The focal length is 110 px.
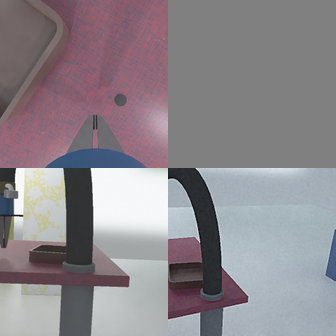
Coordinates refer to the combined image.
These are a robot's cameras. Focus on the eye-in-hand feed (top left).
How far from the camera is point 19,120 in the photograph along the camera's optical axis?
0.680 ft

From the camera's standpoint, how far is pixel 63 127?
200 mm

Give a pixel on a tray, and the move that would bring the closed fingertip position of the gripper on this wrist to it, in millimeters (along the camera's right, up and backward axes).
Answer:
(17,54), offset (-121, 93, -27)

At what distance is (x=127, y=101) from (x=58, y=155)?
6.10 inches

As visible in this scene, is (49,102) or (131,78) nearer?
(131,78)

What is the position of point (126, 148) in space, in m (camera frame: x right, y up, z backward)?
(0.075, -0.111, -0.191)

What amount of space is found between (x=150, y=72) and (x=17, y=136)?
25.0cm

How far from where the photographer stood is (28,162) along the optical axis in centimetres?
21.5

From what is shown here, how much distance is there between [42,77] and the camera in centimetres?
18.5

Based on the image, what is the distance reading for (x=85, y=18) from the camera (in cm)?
17.4

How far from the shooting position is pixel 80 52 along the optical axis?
0.594 ft

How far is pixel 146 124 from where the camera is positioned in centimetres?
18.2

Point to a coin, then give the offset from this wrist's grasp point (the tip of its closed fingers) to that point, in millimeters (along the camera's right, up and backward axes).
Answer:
(120, 100), offset (43, 20, -17)

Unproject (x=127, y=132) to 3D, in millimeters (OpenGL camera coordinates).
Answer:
(74, -82, -187)

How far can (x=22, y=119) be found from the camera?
0.677ft

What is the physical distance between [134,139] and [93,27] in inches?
7.71

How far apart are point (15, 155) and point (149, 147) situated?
0.778 feet
